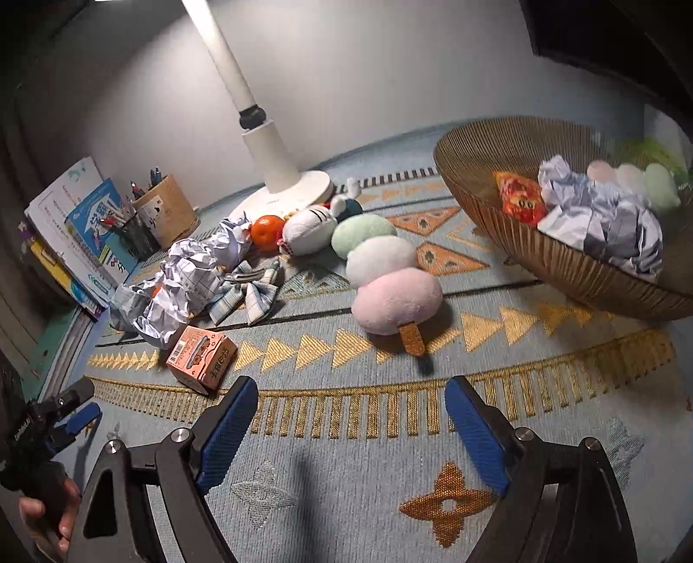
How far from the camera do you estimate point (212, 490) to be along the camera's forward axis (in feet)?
0.408

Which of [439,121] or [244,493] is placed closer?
[244,493]

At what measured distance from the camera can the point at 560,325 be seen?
129 millimetres

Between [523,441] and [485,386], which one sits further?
[485,386]

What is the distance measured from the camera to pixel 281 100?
301 mm

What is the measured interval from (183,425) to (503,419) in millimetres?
209

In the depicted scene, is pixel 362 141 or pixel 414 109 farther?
pixel 362 141

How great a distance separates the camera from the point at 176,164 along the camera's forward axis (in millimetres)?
372

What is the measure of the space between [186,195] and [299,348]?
456 millimetres

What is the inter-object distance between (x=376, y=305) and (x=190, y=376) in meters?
0.141

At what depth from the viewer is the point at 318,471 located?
12.2 cm

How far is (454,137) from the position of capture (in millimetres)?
191

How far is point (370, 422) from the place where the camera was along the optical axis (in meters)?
0.133

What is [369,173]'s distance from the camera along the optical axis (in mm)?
334

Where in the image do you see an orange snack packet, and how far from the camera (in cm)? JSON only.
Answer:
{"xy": [520, 197], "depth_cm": 16.8}

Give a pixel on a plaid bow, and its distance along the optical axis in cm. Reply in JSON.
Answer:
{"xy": [251, 288], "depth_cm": 22.1}

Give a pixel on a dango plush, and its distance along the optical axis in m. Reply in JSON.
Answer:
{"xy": [390, 277], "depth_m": 0.156}

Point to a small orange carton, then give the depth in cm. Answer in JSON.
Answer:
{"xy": [202, 357], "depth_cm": 17.2}

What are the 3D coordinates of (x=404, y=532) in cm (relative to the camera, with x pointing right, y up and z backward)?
(2.6, -10.6, -9.0)

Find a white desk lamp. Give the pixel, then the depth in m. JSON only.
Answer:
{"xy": [277, 173], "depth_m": 0.324}

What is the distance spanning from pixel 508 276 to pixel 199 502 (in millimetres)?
204

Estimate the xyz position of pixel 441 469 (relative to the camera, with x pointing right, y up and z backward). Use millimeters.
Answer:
(44, -79, -106)

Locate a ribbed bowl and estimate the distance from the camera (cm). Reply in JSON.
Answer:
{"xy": [563, 264], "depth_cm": 8.6}
